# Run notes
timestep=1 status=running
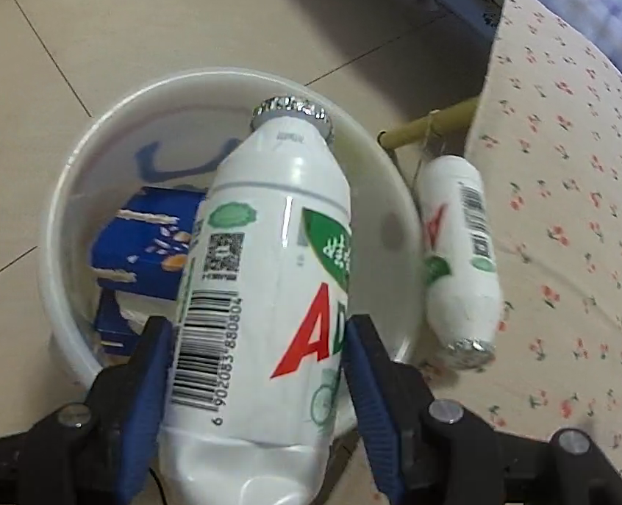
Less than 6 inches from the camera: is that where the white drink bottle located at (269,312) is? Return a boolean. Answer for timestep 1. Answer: true
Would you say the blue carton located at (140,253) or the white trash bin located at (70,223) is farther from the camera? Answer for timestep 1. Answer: the blue carton
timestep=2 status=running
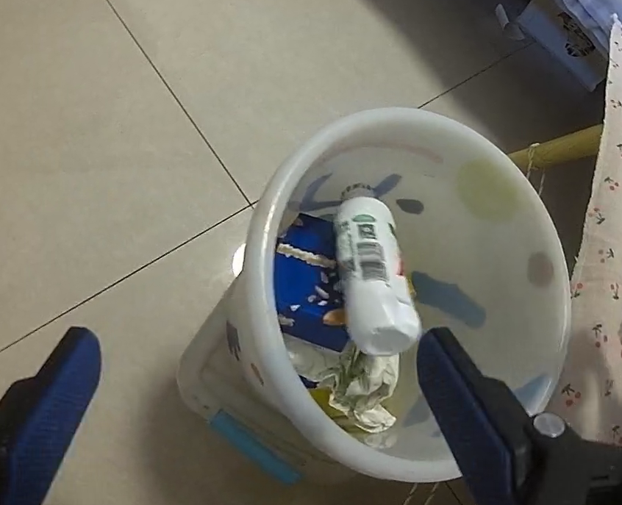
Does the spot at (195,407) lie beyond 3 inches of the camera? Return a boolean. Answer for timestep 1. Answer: true
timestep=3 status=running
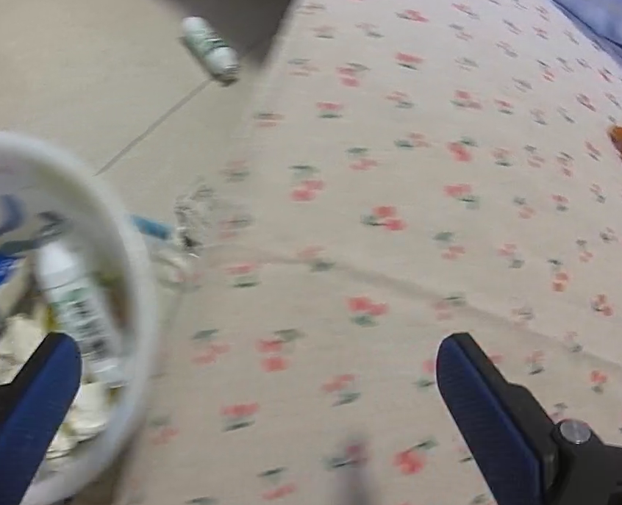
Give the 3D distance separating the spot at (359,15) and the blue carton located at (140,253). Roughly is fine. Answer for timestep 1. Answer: 26 inches
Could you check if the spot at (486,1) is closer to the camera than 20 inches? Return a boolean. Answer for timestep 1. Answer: false
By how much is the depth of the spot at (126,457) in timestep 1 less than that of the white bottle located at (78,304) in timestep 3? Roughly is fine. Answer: 7 inches
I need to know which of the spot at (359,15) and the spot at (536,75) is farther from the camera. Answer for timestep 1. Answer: the spot at (359,15)
